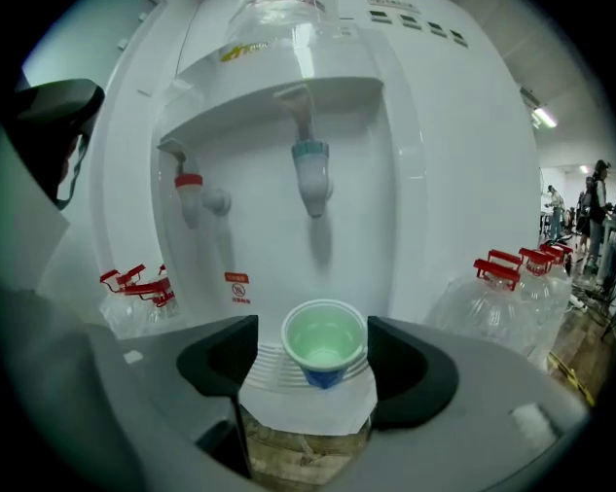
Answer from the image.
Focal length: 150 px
- How far is the blue tap near (312, 175) located from the red tap near (192, 195)?
- 10.4cm
- Tell me the distance from the viewpoint to the blue tap near (312, 175).
- 8.5cm
- Would you say the red tap near (192, 195) is behind the spot at pixel (379, 285), depth-wise, from the camera's view?
- No
- Is the camera more than 20cm away from the spot at pixel (336, 245)?
- No
- Tell me: the spot at pixel (296, 190) or the spot at pixel (315, 176), which is nearer the camera?
- The spot at pixel (315, 176)
- Is the spot at pixel (361, 280) nearer to the point the photo was taken from than the spot at pixel (363, 171)?
- No
- How far does the spot at pixel (368, 214) lie from the point of view of this shot?
- 13.3cm
